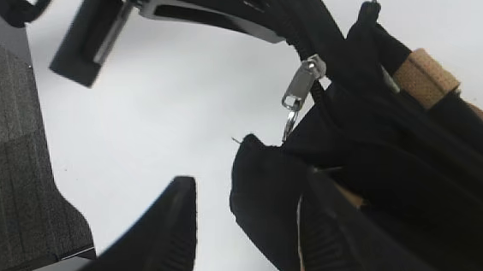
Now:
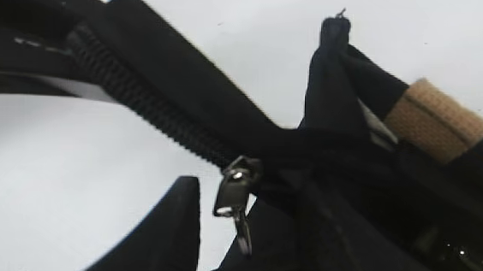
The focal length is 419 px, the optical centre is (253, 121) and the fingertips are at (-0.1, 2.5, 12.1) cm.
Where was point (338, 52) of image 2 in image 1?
[370, 25]
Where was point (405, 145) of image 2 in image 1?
[405, 94]
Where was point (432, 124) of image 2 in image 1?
[423, 79]
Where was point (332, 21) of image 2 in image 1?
[369, 4]
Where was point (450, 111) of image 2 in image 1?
[435, 70]
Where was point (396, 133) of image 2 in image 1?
[399, 86]
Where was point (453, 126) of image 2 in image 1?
[435, 79]
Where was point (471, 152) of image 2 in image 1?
[444, 98]
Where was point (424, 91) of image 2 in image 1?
[420, 55]
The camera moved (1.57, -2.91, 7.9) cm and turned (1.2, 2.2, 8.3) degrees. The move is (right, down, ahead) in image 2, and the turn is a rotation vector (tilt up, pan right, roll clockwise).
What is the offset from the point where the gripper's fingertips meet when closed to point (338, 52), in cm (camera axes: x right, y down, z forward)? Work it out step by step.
In image 1: (370, 25)
Lens distortion: small
With the camera's turn undone = (370, 25) rotated by (-1.2, -2.2, -8.3) degrees = (338, 21)
Shift in y = 21 − 52 = -31 px
Pixels from centre = 21 − 121 = -100 px
Depth = (focal length × move down − pixels from centre × move ahead) ÷ shift = (419 × (-2.91) − (-100) × 7.9) ÷ (-31) = (-1219.29 − (-790)) ÷ (-31) = -429.29 ÷ (-31) = 13.8 cm
Right of the camera = (x − centre x) × depth ÷ focal length = (338 − 253) × 13.8 ÷ 419 = 2.8 cm
Down from the camera = (y − centre y) × depth ÷ focal length = (52 − 121) × 13.8 ÷ 419 = -2.3 cm
Offset = (right, down, depth) − fingertips = (2.8, -2.3, 13.8) − (-0.1, 2.5, 12.1) = (2.9, -4.8, 1.7) cm
Between the fingers? no
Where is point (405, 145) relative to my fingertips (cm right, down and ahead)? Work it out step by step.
In image 1: (405, 94)
Lens distortion: small
With the camera's turn undone = (405, 94) rotated by (-1.2, -2.2, -8.3) degrees = (382, 83)
Shift in y = 83 − 145 = -62 px
Pixels from centre = 83 − 121 = -38 px
Depth = (focal length × move down − pixels from centre × move ahead) ÷ shift = (419 × (-2.91) − (-38) × 7.9) ÷ (-62) = (-1219.29 − (-300.2)) ÷ (-62) = -919.09 ÷ (-62) = 14.8 cm
Right of the camera = (x − centre x) × depth ÷ focal length = (405 − 253) × 14.8 ÷ 419 = 5.4 cm
Down from the camera = (y − centre y) × depth ÷ focal length = (145 − 121) × 14.8 ÷ 419 = 0.8 cm
Offset = (right, down, depth) − fingertips = (5.4, 0.8, 14.8) − (-0.1, 2.5, 12.1) = (5.5, -1.7, 2.7) cm
Between the fingers? no
